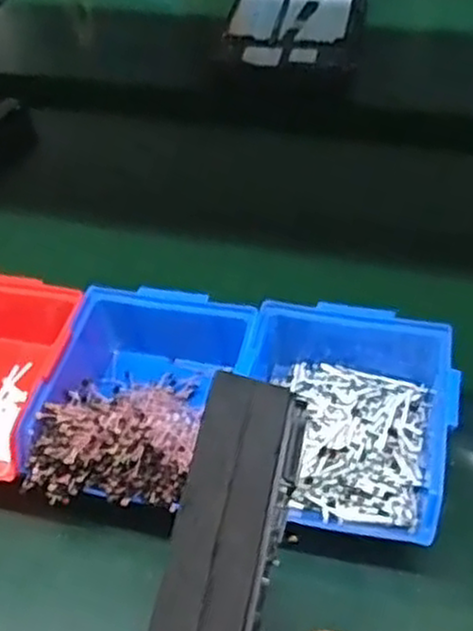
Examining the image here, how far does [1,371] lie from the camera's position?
0.544 m

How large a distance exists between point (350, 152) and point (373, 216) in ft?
0.242

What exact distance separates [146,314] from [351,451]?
18.1 cm

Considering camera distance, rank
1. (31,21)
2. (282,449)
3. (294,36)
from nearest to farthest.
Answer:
(282,449), (294,36), (31,21)

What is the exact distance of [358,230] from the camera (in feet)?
2.723

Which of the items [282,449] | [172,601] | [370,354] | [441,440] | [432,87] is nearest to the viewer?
[172,601]

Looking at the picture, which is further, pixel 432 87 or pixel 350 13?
pixel 432 87

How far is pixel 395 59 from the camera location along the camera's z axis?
0.990m

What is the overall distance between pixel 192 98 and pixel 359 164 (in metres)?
0.198

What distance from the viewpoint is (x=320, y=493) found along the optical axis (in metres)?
0.454

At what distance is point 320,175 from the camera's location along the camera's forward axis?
0.834 metres

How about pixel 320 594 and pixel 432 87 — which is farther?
pixel 432 87

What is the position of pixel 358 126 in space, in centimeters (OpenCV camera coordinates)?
(13.0, -20.2, 80.9)

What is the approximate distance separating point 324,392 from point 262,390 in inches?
12.16

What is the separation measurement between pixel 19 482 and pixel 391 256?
1.650 ft

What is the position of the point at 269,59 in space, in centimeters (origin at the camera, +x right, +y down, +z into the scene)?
(3.5, -27.6, 81.2)

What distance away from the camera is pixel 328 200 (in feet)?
2.746

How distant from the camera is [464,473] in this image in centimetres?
47.8

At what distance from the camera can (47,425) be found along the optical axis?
0.452 meters

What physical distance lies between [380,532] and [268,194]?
503 millimetres

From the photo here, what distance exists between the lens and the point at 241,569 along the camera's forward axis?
0.586ft

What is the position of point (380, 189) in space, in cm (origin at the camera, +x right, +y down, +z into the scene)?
(15.4, -13.5, 81.2)

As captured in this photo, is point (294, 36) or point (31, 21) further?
point (31, 21)
